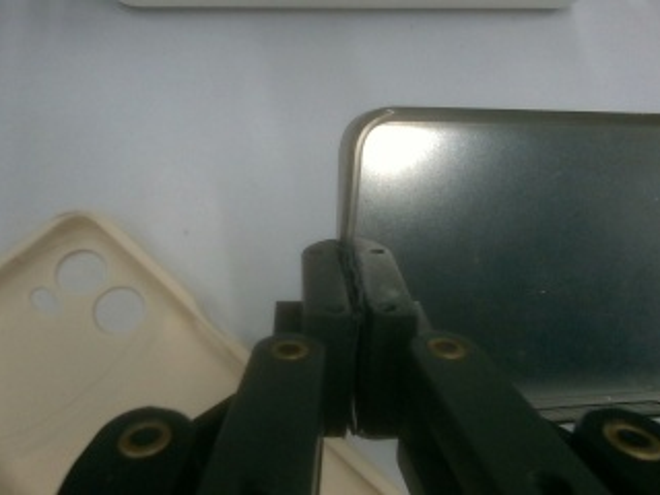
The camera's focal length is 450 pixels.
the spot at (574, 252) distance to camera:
104 mm.
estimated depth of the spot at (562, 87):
242 mm.
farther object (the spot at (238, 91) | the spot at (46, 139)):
The spot at (238, 91).
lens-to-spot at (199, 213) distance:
177 mm.
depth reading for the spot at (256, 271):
171 mm.
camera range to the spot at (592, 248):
104 mm.
